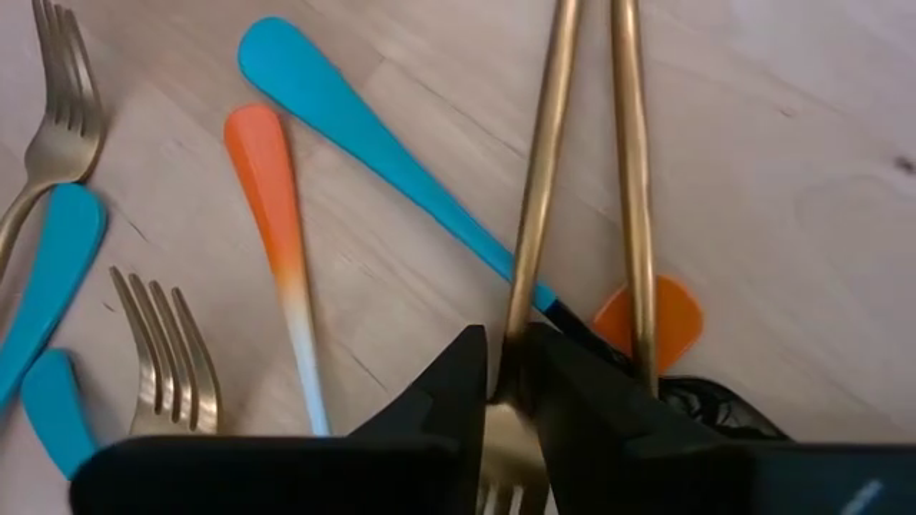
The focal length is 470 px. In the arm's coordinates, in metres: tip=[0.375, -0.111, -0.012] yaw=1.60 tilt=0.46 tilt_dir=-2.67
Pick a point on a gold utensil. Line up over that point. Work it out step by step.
Gold utensil: at (543, 186)
Where the gripper would land: (505, 342)
Gap right in the image: about 0.009 m
Gap up in the image: about 0.036 m
Image right, in the arm's axes = (cos(yaw), sin(yaw)) = (cos(1.60), sin(1.60)) = (-0.029, 1.000)
Image up, in the arm's axes = (-sin(yaw), cos(yaw)) = (-1.000, -0.029)
Move = gap right * image right + gap up * image up = 0.009 * (-0.029, 1.000) + 0.036 * (-1.000, -0.029) = (-0.036, 0.008) m
Goal = tip + move = (0.375, -0.111) + (-0.036, 0.008) = (0.339, -0.103) m
Length of the move = sqrt((-0.036)^2 + 0.008^2) = 0.037 m
Lined up to begin with (within 0.02 m)? 0.037 >= 0.02, so no
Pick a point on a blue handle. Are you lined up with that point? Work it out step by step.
Blue handle: at (358, 122)
Where the gripper would land: (505, 342)
Gap right in the image: about -0.037 m
Gap up in the image: about 0.056 m
Image right, in the arm's axes = (cos(yaw), sin(yaw)) = (cos(1.60), sin(1.60)) = (-0.029, 1.000)
Image up, in the arm's axes = (-sin(yaw), cos(yaw)) = (-1.000, -0.029)
Move = gap right * image right + gap up * image up = -0.037 * (-0.029, 1.000) + 0.056 * (-1.000, -0.029) = (-0.055, -0.039) m
Goal = tip + move = (0.375, -0.111) + (-0.055, -0.039) = (0.320, -0.150) m
Length of the move = sqrt((-0.055)^2 + (-0.039)^2) = 0.067 m
Lined up (within 0.02 m)? 0.067 >= 0.02, so no
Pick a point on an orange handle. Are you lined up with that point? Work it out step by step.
Orange handle: at (265, 186)
Where the gripper would land: (505, 342)
Gap right in the image: about -0.065 m
Gap up in the image: about 0.040 m
Image right, in the arm's axes = (cos(yaw), sin(yaw)) = (cos(1.60), sin(1.60)) = (-0.029, 1.000)
Image up, in the arm's axes = (-sin(yaw), cos(yaw)) = (-1.000, -0.029)
Move = gap right * image right + gap up * image up = -0.065 * (-0.029, 1.000) + 0.040 * (-1.000, -0.029) = (-0.038, -0.066) m
Goal = tip + move = (0.375, -0.111) + (-0.038, -0.066) = (0.337, -0.177) m
Length of the move = sqrt((-0.038)^2 + (-0.066)^2) = 0.076 m
Lined up (within 0.02 m)? 0.076 >= 0.02, so no
